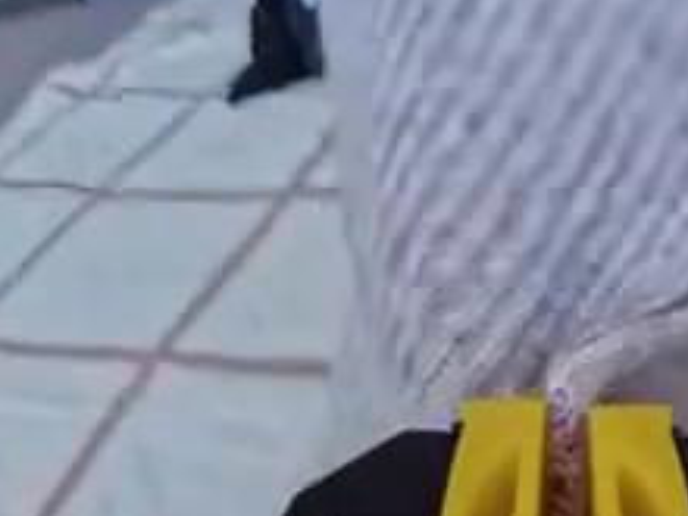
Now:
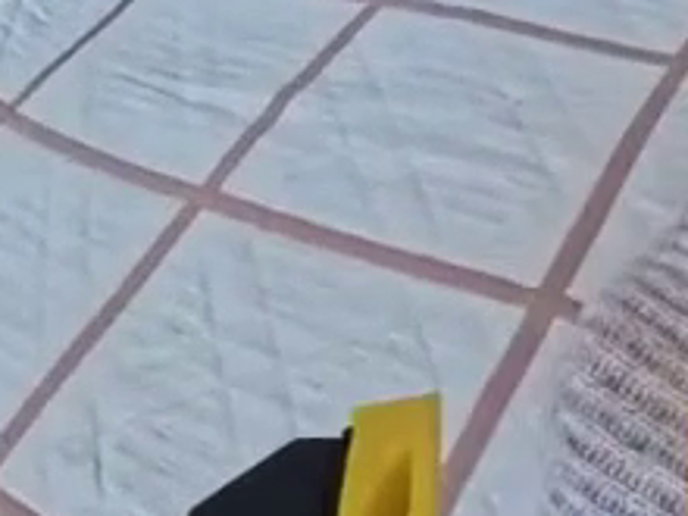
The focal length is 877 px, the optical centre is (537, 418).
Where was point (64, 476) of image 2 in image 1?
[233, 337]
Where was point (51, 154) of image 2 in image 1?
[153, 202]
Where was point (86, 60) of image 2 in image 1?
[158, 156]
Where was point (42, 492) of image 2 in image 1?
[216, 349]
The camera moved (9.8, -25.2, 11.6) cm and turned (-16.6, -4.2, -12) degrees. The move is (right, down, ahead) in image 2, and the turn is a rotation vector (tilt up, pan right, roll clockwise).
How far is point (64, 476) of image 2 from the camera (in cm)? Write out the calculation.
Same point in image 1: (233, 337)
Lens distortion: too large to triangulate
Depth by eye ~ 36.6 cm
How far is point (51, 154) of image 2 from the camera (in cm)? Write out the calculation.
Same point in image 1: (153, 202)
Lens distortion: too large to triangulate
Depth by eye ~ 48.3 cm
